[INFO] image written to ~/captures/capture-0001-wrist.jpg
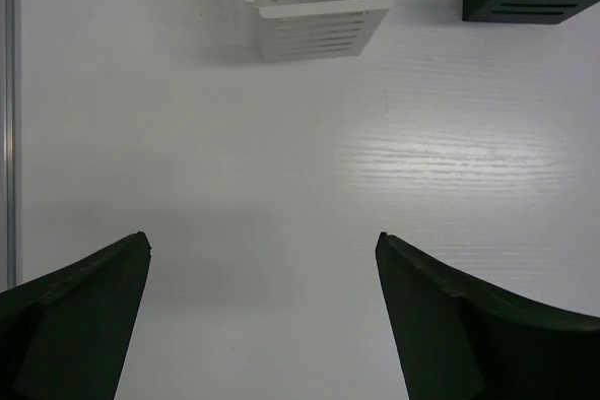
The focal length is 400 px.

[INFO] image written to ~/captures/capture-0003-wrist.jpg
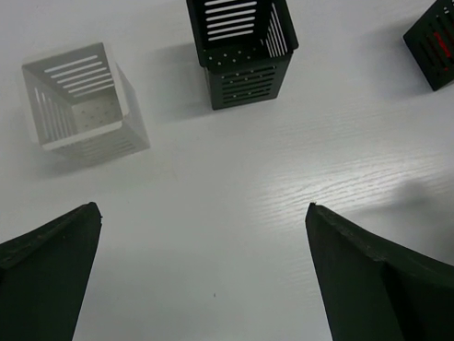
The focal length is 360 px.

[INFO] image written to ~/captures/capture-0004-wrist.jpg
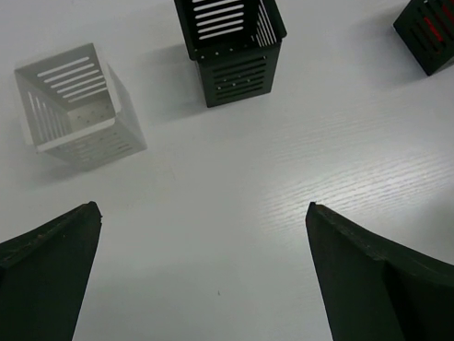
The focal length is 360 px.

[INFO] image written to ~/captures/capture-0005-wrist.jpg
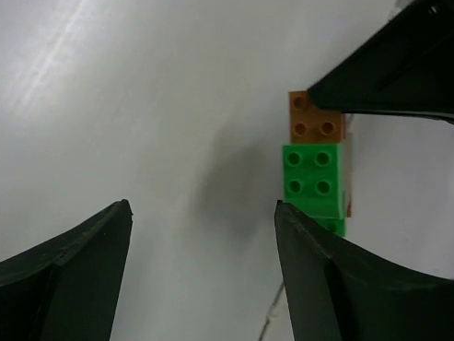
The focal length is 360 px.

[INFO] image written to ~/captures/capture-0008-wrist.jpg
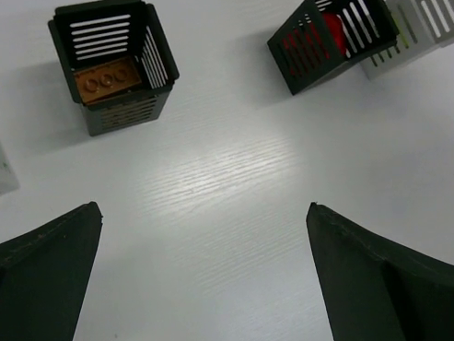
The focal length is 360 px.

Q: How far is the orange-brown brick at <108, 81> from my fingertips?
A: Approximately 27.1 cm
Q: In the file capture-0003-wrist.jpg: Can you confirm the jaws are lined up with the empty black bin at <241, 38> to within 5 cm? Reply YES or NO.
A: NO
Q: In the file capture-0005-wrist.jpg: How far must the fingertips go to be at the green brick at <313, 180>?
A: Approximately 7.8 cm
